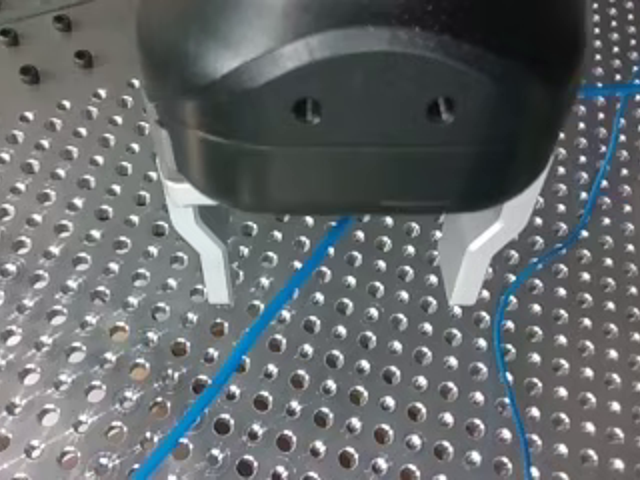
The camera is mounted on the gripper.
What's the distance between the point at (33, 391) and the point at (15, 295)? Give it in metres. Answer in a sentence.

The distance from the point at (33, 391) to the point at (15, 295) is 0.046 m.

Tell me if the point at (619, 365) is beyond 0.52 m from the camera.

no

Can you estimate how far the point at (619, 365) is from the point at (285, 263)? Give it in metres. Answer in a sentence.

Taking depth into account, the point at (285, 263) and the point at (619, 365) are 0.180 m apart.

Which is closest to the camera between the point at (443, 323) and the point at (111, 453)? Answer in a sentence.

Looking at the point at (443, 323) and the point at (111, 453), the camera sits closer to the point at (111, 453).

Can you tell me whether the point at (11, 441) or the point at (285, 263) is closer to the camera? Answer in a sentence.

Of the point at (285, 263) and the point at (11, 441), the one nearer the lens is the point at (11, 441).

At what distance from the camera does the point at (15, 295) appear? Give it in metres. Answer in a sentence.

The point at (15, 295) is at a depth of 0.268 m.

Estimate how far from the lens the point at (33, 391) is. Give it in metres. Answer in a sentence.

The camera's distance to the point at (33, 391) comes out to 0.249 m.

